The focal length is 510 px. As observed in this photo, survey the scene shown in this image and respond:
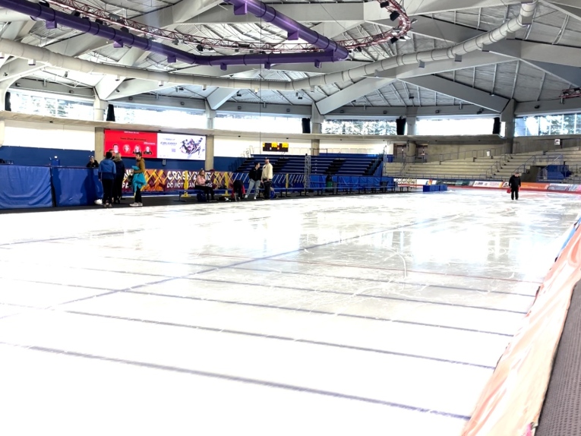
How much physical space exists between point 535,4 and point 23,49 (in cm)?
2151

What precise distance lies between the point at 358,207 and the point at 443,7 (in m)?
8.90

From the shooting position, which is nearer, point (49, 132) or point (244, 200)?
point (244, 200)

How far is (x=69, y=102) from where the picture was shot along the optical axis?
37066 millimetres

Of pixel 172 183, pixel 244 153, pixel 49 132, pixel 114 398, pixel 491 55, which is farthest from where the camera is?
pixel 244 153

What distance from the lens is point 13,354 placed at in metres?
2.72

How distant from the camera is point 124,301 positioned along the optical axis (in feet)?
12.6

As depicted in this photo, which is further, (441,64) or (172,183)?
(441,64)

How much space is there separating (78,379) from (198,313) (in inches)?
46.6

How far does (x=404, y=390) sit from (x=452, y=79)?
128ft

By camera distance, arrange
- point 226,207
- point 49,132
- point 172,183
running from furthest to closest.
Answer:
point 49,132, point 172,183, point 226,207

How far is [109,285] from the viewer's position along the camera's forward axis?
437cm

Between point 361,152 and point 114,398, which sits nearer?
point 114,398

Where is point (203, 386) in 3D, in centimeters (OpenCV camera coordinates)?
(-38, 75, 231)

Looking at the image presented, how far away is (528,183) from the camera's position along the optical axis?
32708mm

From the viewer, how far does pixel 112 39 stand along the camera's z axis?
66.4ft

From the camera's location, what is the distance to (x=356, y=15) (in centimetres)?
2089

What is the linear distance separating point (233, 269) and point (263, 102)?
132 feet

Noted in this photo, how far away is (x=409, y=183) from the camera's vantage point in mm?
35200

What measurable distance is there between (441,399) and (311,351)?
2.68 feet

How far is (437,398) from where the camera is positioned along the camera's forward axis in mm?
2154

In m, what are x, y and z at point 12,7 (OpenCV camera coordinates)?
(-8.08, -6.14, 15.49)

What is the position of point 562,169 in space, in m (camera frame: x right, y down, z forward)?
(18.57, -3.30, 34.12)
